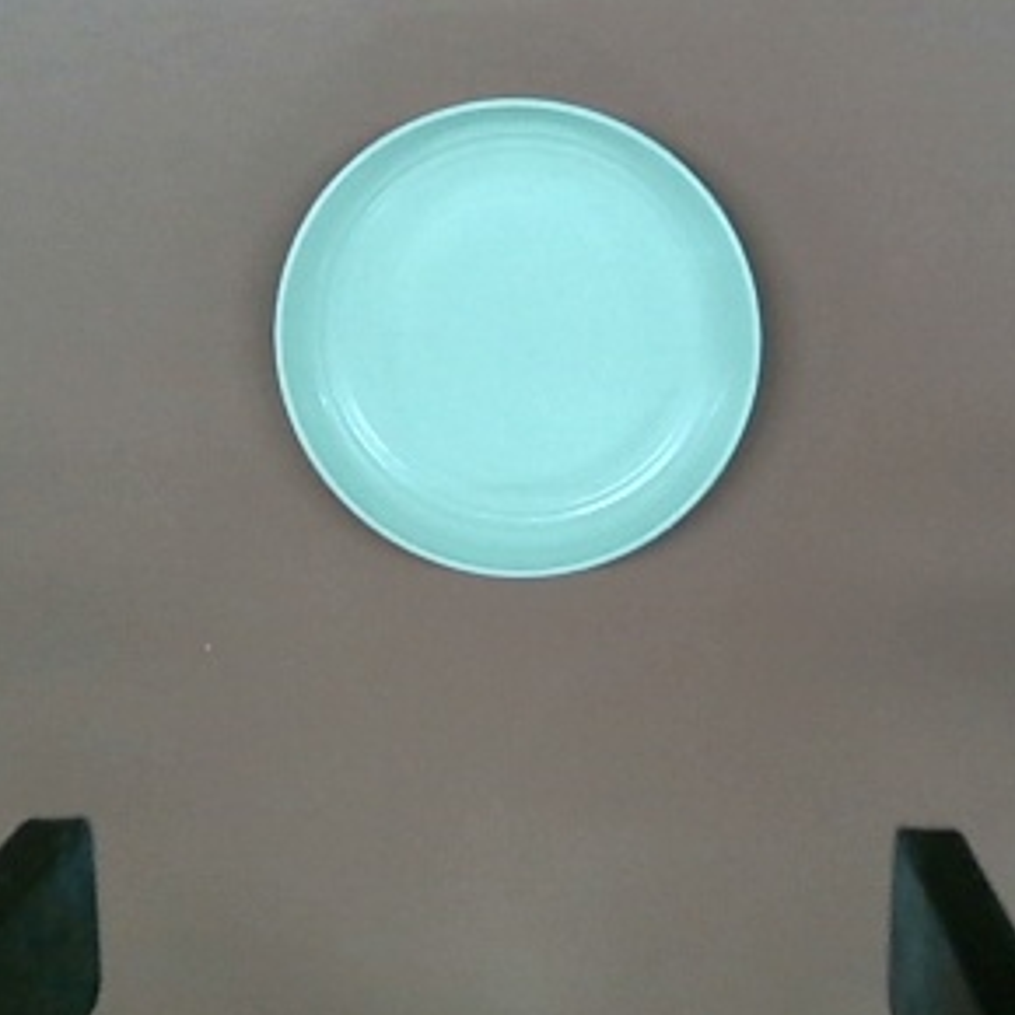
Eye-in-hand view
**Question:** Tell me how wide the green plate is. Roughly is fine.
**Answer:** About 0.20 metres

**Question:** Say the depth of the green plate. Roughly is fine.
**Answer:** About 0.57 metres

